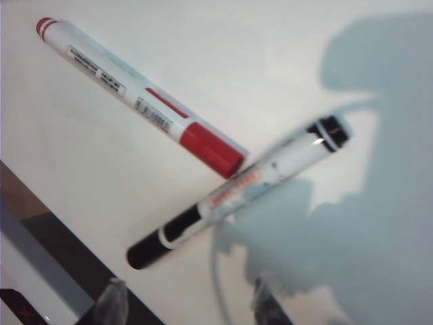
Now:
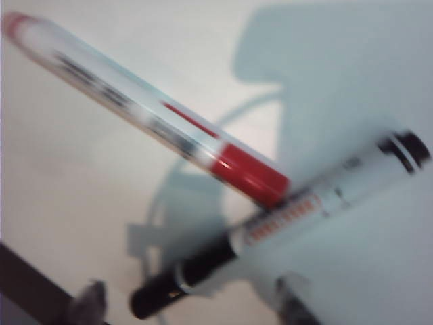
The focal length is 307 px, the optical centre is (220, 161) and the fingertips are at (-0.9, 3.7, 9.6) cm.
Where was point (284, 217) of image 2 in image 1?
[236, 186]
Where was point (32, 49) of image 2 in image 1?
[53, 45]
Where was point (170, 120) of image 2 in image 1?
[150, 102]
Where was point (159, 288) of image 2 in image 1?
[147, 244]
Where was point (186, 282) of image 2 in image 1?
[166, 239]
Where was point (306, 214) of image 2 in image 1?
[251, 183]
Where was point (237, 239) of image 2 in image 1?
[203, 204]
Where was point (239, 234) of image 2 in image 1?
[204, 201]
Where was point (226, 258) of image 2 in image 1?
[195, 220]
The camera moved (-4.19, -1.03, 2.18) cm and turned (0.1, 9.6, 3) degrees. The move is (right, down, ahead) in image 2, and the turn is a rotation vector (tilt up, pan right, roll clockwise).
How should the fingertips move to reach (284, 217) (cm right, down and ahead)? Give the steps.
In image 1: (236, 186)
Lens distortion: small
Corrected for the turn = (236, 186) rotated by (-0.1, -9.6, -3) degrees = (186, 187)
Disparity in x = 186 − 284 = -98 px
Pixels from centre = 186 − 220 = -34 px
Depth = (focal length × move right − pixels from centre × move ahead) / disparity = (307 × (-4.19) − (-34) × 2.18) / (-98) = (-1286.33 − (-74.12)) / (-98) = -1212.21 / (-98) = 12.4 cm
Right of the camera = (x − centre x) × depth / focal length = (284 − 220) × 12.4 / 307 = 2.6 cm
Down from the camera = (y − centre y) × depth / focal length = (217 − 161) × 12.4 / 307 = 2.3 cm
From the fingertips = (right, down, depth) − fingertips = (2.6, 2.3, 12.4) − (-0.9, 3.7, 9.6) = (3.5, -1.4, 2.8) cm
Between the fingers? no
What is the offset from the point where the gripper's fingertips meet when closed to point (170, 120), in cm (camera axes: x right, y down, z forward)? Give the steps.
In image 1: (150, 102)
Lens distortion: small
Corrected for the turn = (150, 102) rotated by (-0.1, -9.6, -3) degrees = (90, 105)
Disparity in x = 90 − 170 = -80 px
Pixels from centre = 90 − 220 = -130 px
Depth = (focal length × move right − pixels from centre × move ahead) / disparity = (307 × (-4.19) − (-130) × 2.18) / (-80) = (-1286.33 − (-283.4)) / (-80) = -1002.93 / (-80) = 12.5 cm
Right of the camera = (x − centre x) × depth / focal length = (170 − 220) × 12.5 / 307 = -2.0 cm
Down from the camera = (y − centre y) × depth / focal length = (120 − 161) × 12.5 / 307 = -1.7 cm
From the fingertips = (right, down, depth) − fingertips = (-2.0, -1.7, 12.5) − (-0.9, 3.7, 9.6) = (-1.1, -5.4, 2.9) cm
Between the fingers? no
